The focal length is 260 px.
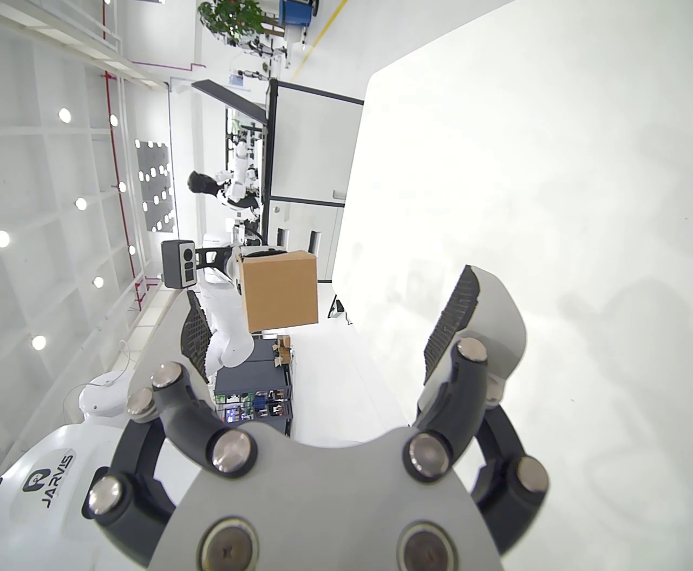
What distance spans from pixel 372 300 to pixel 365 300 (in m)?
0.03

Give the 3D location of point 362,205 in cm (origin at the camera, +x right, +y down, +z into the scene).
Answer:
(7.1, -18.1, 64.8)

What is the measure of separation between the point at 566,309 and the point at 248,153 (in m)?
2.04

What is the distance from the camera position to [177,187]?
238.59 inches

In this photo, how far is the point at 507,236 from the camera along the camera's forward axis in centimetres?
28.0

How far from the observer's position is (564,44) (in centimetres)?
21.0

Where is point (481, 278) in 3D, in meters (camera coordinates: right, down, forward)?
(0.050, 0.000, 0.086)

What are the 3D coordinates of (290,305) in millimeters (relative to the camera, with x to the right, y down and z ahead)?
(-49, 30, 293)

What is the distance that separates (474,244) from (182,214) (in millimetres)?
7294

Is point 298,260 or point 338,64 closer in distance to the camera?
point 298,260

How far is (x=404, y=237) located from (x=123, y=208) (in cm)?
751.9

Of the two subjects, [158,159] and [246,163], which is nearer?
[246,163]

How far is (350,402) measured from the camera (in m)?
2.46

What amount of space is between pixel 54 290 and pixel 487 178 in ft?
21.71

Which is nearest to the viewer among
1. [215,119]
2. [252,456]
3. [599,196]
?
[252,456]

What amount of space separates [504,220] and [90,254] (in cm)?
724.2

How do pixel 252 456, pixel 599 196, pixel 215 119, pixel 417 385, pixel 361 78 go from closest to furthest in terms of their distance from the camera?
pixel 252 456 < pixel 599 196 < pixel 417 385 < pixel 361 78 < pixel 215 119

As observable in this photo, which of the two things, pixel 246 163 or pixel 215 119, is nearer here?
pixel 246 163

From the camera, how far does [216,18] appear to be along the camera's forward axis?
3681 mm

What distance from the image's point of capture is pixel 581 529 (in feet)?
0.61

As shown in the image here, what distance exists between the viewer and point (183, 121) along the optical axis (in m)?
5.55

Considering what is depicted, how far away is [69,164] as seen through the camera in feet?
15.37

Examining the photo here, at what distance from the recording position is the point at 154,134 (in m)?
5.74
